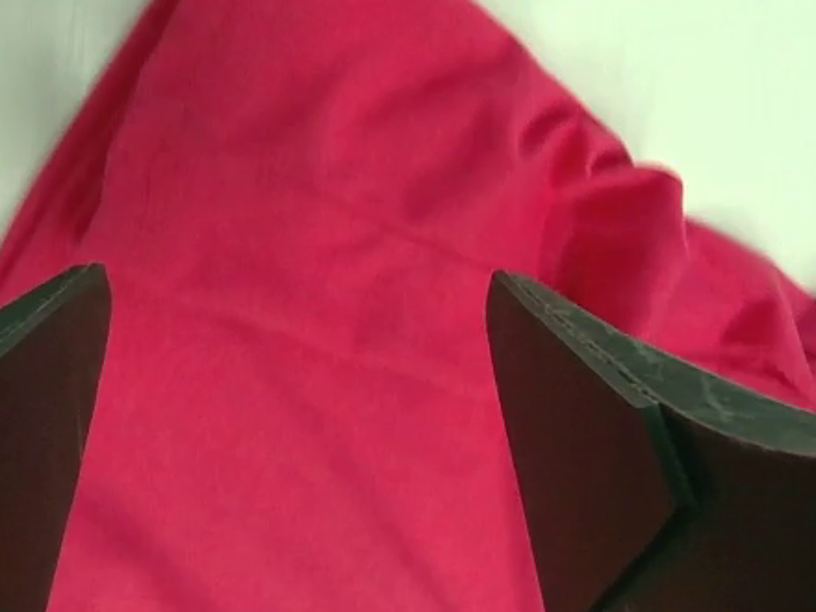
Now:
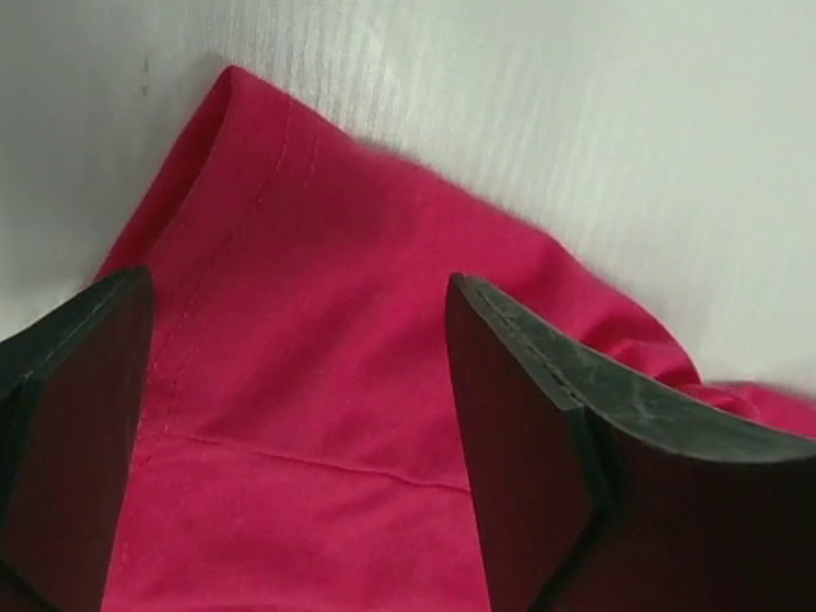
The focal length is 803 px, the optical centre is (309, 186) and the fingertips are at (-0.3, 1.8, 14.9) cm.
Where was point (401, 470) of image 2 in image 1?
[390, 218]
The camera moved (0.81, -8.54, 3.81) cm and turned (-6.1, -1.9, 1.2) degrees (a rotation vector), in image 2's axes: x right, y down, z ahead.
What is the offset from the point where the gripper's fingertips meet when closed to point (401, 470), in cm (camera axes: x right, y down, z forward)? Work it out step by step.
In image 1: (390, 218)
Lens distortion: small
Without the rotation = (390, 218) rotated by (6.1, 1.9, -1.2) degrees = (417, 130)
Parallax in y = 130 - 470 = -340 px
Pixels from centre = 130 - 186 = -56 px
Depth = (focal length × move down - pixels from centre × move ahead) / parallax = (803 × (-8.54) - (-56) × 3.81) / (-340) = (-6857.62 - (-213.36)) / (-340) = -6644.26 / (-340) = 19.5 cm
Right of the camera = (x - centre x) × depth / focal length = (401 - 309) × 19.5 / 803 = 2.2 cm
Down from the camera = (y - centre y) × depth / focal length = (470 - 186) × 19.5 / 803 = 6.9 cm
Offset = (right, down, depth) - fingertips = (2.2, 6.9, 19.5) - (-0.3, 1.8, 14.9) = (2.5, 5.1, 4.6) cm
Between the fingers? no
